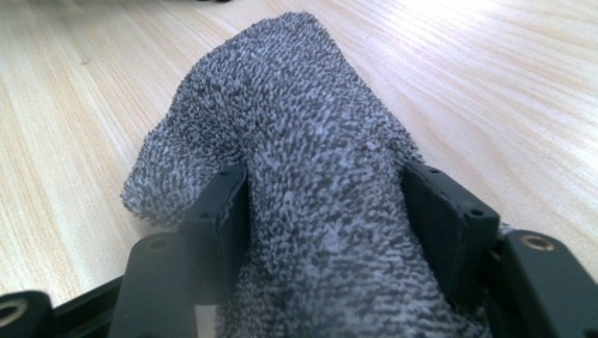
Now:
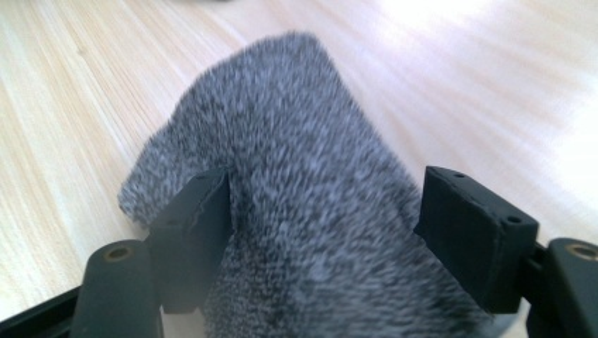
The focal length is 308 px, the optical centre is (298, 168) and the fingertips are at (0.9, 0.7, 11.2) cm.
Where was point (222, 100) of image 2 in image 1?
[218, 81]
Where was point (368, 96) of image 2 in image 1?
[378, 80]
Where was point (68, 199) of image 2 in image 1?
[65, 204]
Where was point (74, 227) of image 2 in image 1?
[69, 232]
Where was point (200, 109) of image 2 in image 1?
[198, 94]
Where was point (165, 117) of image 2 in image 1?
[164, 114]
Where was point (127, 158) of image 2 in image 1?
[126, 159]
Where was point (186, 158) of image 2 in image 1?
[192, 149]
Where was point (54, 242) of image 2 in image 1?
[49, 249]
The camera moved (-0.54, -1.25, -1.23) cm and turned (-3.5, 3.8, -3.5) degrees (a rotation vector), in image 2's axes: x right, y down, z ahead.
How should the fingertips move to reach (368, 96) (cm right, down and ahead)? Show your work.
Match in image 1: (378, 80)
Lens distortion: small
Without the rotation = (378, 80) rotated by (3.5, -3.8, 3.5) degrees = (364, 65)
Parallax in y = 65 - 96 = -31 px
Pixels from centre = 65 - 168 = -103 px
Depth = (focal length * move down - pixels from centre * move ahead) / parallax = (308 * (-1.25) - (-103) * (-1.23)) / (-31) = (-385 - 126.69) / (-31) = -511.69 / (-31) = 16.5 cm
Right of the camera = (x - centre x) * depth / focal length = (368 - 298) * 16.5 / 308 = 3.8 cm
Down from the camera = (y - centre y) * depth / focal length = (96 - 168) * 16.5 / 308 = -3.9 cm
From the fingertips = (right, down, depth) - fingertips = (3.8, -3.9, 16.5) - (0.9, 0.7, 11.2) = (2.9, -4.6, 5.3) cm
Between the fingers? no
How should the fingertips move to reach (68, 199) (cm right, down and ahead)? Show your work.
Match in image 1: (65, 204)
Lens distortion: small
Without the rotation = (65, 204) rotated by (3.5, -3.8, 3.5) degrees = (31, 171)
Parallax in x = 31 - 68 = -37 px
Pixels from centre = 31 - 298 = -267 px
Depth = (focal length * move right - pixels from centre * move ahead) / parallax = (308 * (-0.54) - (-267) * (-1.23)) / (-37) = (-166.32 - 328.41) / (-37) = -494.73 / (-37) = 13.4 cm
Right of the camera = (x - centre x) * depth / focal length = (68 - 298) * 13.4 / 308 = -10.0 cm
Down from the camera = (y - centre y) * depth / focal length = (199 - 168) * 13.4 / 308 = 1.3 cm
From the fingertips = (right, down, depth) - fingertips = (-10.0, 1.3, 13.4) - (0.9, 0.7, 11.2) = (-10.9, 0.6, 2.2) cm
Between the fingers? no
